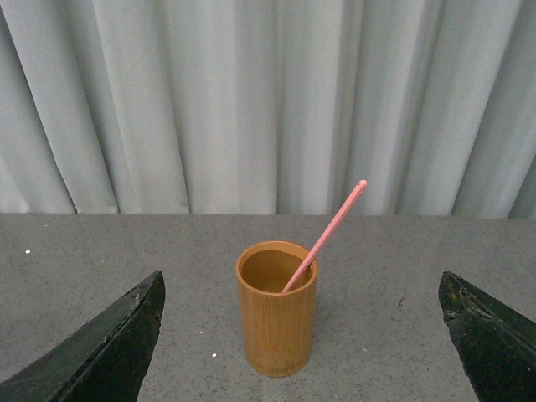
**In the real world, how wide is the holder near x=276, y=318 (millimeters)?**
74

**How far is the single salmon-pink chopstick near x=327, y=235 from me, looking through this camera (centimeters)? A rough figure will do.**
32

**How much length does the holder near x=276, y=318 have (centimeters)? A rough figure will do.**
15

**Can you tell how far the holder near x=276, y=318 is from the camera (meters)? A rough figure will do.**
0.32

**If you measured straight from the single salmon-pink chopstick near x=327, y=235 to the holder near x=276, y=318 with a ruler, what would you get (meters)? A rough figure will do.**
0.09

